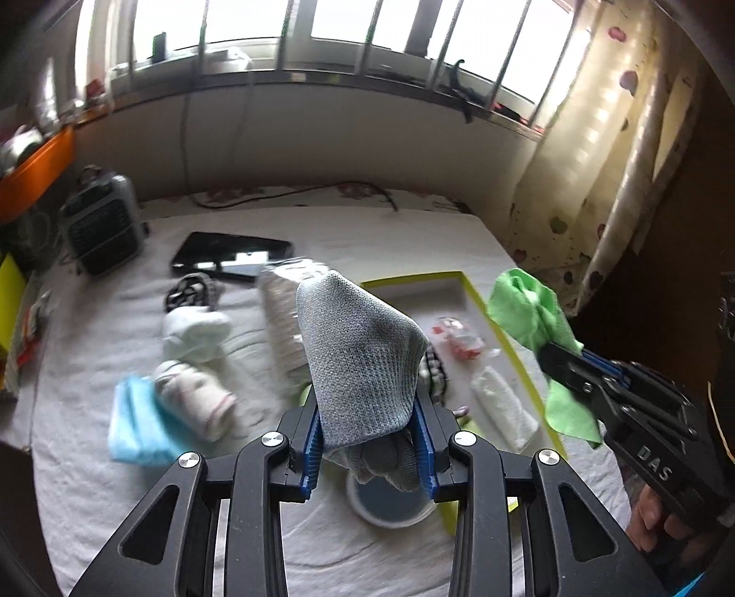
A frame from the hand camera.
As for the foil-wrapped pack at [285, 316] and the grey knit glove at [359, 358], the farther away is the foil-wrapped pack.
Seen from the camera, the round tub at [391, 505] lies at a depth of 16.2 cm.
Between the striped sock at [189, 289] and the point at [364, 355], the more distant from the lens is the striped sock at [189, 289].
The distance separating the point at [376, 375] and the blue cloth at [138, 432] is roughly 20.7 cm.
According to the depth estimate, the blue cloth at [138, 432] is 15.3 cm from the camera.
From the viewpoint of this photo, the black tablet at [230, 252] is 33.3 cm away.
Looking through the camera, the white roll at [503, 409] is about 25.5 cm away.
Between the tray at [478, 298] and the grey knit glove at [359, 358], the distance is 29.0 cm.
